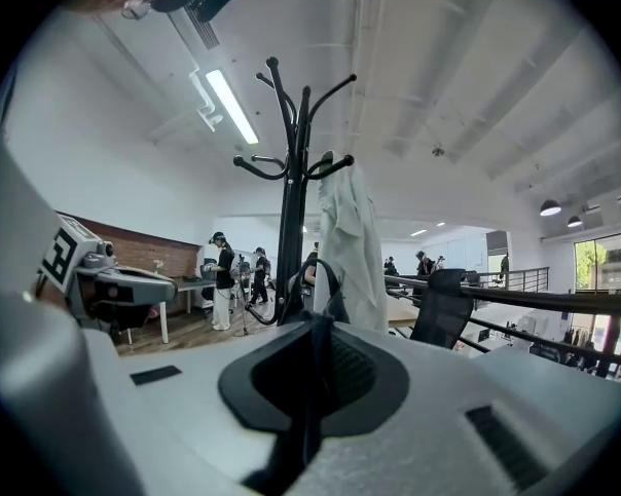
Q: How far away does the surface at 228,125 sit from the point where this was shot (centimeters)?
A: 187.2 centimeters
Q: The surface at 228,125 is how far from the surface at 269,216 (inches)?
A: 71.8 inches
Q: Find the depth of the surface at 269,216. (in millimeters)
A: 3156 millimeters
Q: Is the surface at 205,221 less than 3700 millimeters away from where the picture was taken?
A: yes
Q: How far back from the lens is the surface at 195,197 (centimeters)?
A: 256.8 centimeters
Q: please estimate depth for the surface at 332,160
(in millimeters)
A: 373 millimeters
